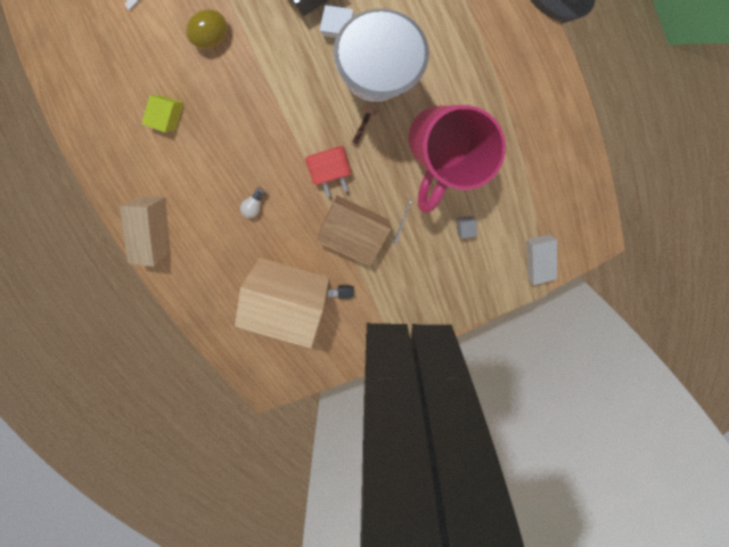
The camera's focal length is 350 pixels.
Find the distance between the cube at pixel 466,227 and the camera.
=> 0.370 m.
Could you estimate how far the mug at pixel 456,149 is from the camera?
=> 0.347 m or so.
I'd like the distance from the camera to the can at pixel 381,54.
=> I'd say 0.206 m.
Based on this photo, what's the distance between the cube at pixel 466,227 and the mug at pixel 456,149?
=> Estimated: 0.084 m.
How far away from the viewer does the spot at pixel 140,70 sit?
=> Close to 0.300 m.
distance camera the spot at pixel 191,52
=> Around 0.297 m.
please estimate depth for the block at pixel 353,230
=> The block at pixel 353,230 sits about 0.357 m away.
